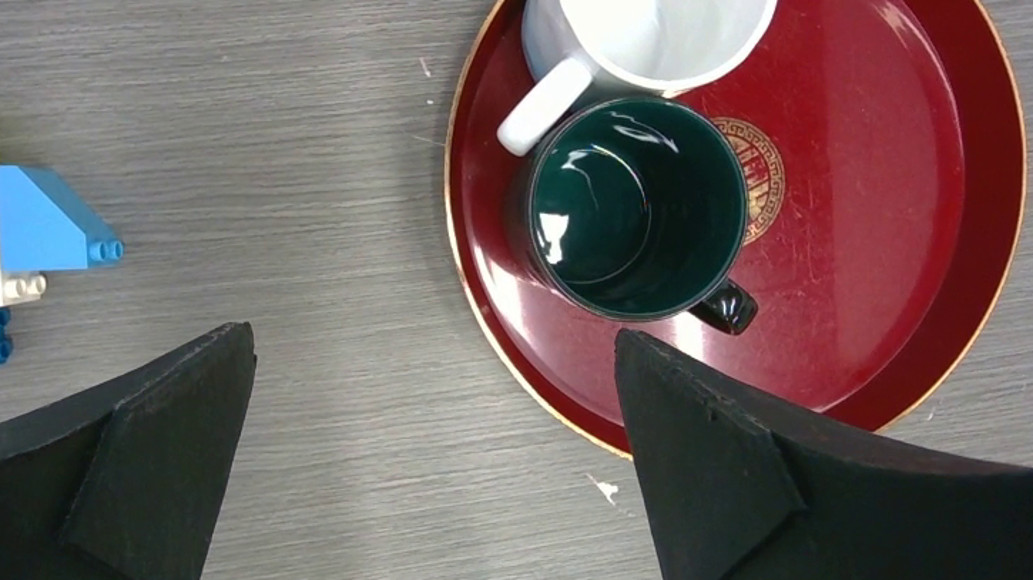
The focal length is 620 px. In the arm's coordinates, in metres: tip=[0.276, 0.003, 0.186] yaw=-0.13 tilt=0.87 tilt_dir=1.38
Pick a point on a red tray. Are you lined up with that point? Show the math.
Red tray: at (868, 99)
Spot straight below the gripper: (413, 294)
Gap right in the picture ≈ 0.248 m
Gap up in the picture ≈ 0.106 m
Picture right, in the arm's axes = (cos(yaw), sin(yaw)) = (cos(-0.13), sin(-0.13)) = (0.992, -0.130)
Picture up, in the arm's axes = (-sin(yaw), cos(yaw)) = (0.130, 0.992)
Move = gap right × picture right + gap up × picture up = 0.248 × (0.992, -0.130) + 0.106 × (0.130, 0.992) = (0.260, 0.073) m
Target = tip + move = (0.276, 0.003) + (0.260, 0.073) = (0.536, 0.076) m
Length of the move = √(0.260² + 0.073²) = 0.270 m
Lined up (within 0.02 m)? 0.270 ≥ 0.02, so no
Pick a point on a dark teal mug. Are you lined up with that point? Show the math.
Dark teal mug: at (630, 203)
Spot straight below the gripper: (413, 294)
Gap right in the picture ≈ 0.112 m
Gap up in the picture ≈ 0.048 m
Picture right, in the arm's axes = (cos(yaw), sin(yaw)) = (cos(-0.13), sin(-0.13)) = (0.992, -0.130)
Picture up, in the arm's axes = (-sin(yaw), cos(yaw)) = (0.130, 0.992)
Move = gap right × picture right + gap up × picture up = 0.112 × (0.992, -0.130) + 0.048 × (0.130, 0.992) = (0.117, 0.033) m
Target = tip + move = (0.276, 0.003) + (0.117, 0.033) = (0.393, 0.036) m
Length of the move = √(0.117² + 0.033²) = 0.122 m
Lined up (within 0.02 m)? 0.122 ≥ 0.02, so no
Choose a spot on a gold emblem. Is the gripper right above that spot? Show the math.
Gold emblem: at (755, 151)
Spot straight below the gripper: (413, 294)
Gap right in the picture ≈ 0.184 m
Gap up in the picture ≈ 0.076 m
Picture right, in the arm's axes = (cos(yaw), sin(yaw)) = (cos(-0.13), sin(-0.13)) = (0.992, -0.130)
Picture up, in the arm's axes = (-sin(yaw), cos(yaw)) = (0.130, 0.992)
Move = gap right × picture right + gap up × picture up = 0.184 × (0.992, -0.130) + 0.076 × (0.130, 0.992) = (0.192, 0.051) m
Target = tip + move = (0.276, 0.003) + (0.192, 0.051) = (0.468, 0.054) m
Length of the move = √(0.192² + 0.051²) = 0.199 m
Lined up (within 0.02 m)? 0.199 ≥ 0.02, so no
